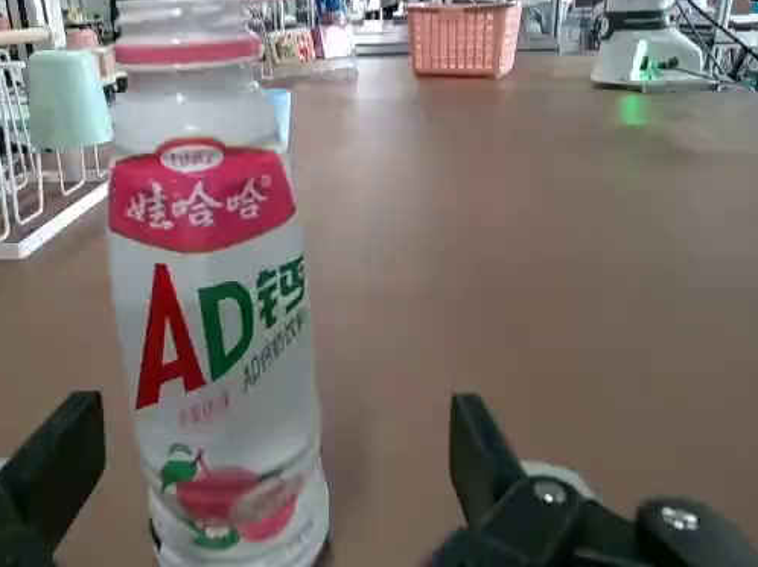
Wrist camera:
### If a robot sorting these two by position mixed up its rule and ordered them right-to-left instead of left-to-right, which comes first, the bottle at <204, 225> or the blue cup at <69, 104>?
the bottle

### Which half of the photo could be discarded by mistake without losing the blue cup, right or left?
right

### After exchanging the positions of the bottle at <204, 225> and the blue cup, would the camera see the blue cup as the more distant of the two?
no

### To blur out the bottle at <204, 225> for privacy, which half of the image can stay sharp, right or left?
right

